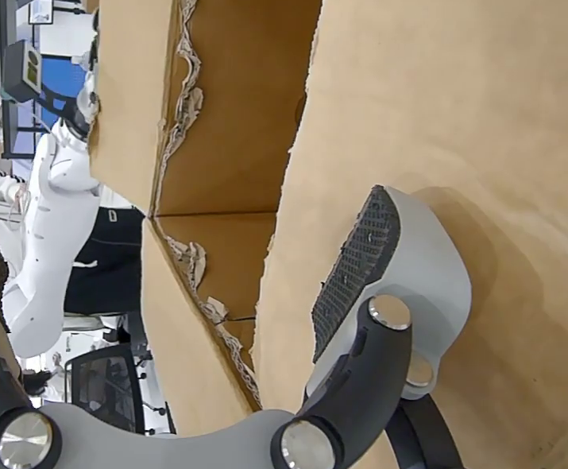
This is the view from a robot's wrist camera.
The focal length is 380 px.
1. what's the real distance the point at x=244, y=327 to the point at x=195, y=169
The distance from the point at x=244, y=327 to the point at x=195, y=169 is 15.7 cm.
2. How far back from the lens is the point at x=195, y=169?
The camera's distance to the point at x=195, y=169 comes out to 33.8 cm.
3. The point at x=152, y=256 or the point at x=28, y=340, farther from camera?
Comparing the point at x=28, y=340 and the point at x=152, y=256, the more distant object is the point at x=28, y=340.
4. Depth of the point at x=125, y=154 from the viewer?
Seen from the camera, the point at x=125, y=154 lies at a depth of 36.1 cm.
